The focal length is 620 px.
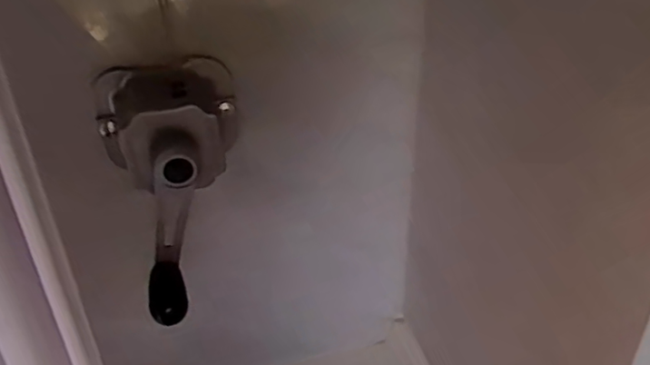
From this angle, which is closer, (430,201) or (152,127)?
(152,127)

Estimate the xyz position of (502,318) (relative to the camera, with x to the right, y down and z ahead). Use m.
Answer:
(0.236, 0.181, 0.832)

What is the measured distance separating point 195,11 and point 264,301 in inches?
14.20

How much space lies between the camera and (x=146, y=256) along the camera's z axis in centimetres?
63.1

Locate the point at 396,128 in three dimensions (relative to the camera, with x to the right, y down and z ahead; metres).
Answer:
(0.072, -0.055, 0.632)

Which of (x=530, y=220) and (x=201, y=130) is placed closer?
(x=201, y=130)

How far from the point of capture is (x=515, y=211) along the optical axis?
28.73 inches

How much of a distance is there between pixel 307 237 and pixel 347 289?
0.090 meters

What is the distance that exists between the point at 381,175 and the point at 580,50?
23.5 cm

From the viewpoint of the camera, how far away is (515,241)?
29.98 inches

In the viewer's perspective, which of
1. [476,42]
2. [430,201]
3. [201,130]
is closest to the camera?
[201,130]

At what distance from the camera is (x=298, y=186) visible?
0.671 meters

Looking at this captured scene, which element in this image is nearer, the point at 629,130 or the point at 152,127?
the point at 152,127

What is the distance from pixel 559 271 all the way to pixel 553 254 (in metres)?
0.031

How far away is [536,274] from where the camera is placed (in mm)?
789

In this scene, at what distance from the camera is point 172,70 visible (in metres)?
0.521

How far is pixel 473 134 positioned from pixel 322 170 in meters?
0.161

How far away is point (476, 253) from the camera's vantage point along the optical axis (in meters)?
0.780

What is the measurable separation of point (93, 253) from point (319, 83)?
0.920ft

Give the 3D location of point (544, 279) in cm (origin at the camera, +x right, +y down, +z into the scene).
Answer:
(27.9, 12.3, 79.4)

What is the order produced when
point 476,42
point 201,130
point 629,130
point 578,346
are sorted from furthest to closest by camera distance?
point 578,346, point 629,130, point 476,42, point 201,130

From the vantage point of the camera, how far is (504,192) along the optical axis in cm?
70.9

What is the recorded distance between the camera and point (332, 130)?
2.051 feet
